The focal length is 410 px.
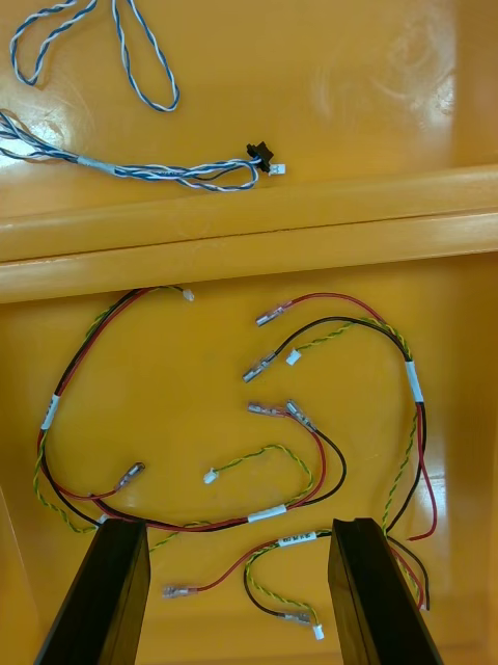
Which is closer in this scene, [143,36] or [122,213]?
[122,213]

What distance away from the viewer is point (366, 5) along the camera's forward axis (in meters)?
0.185

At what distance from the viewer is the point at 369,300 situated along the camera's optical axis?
220 millimetres

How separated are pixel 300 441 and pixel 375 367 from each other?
6.1cm

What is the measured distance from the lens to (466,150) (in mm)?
201

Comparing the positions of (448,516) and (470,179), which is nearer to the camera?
(470,179)

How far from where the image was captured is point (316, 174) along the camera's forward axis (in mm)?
203

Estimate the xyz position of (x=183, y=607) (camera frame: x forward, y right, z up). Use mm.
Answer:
(271, -38, -184)

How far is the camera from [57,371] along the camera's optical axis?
23.1 cm

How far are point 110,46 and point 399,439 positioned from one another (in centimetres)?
25.5

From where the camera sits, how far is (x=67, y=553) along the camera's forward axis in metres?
0.262

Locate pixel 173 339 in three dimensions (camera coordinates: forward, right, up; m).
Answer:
(0.225, -0.036, -0.004)

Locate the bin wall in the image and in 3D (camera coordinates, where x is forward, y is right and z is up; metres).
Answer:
(156,231), at (0.150, -0.031, 0.037)

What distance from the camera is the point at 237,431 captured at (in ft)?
0.784

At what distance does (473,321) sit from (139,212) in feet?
0.605

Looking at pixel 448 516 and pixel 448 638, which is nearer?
pixel 448 516

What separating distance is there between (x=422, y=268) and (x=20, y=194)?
8.34 inches

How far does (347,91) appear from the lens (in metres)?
0.194
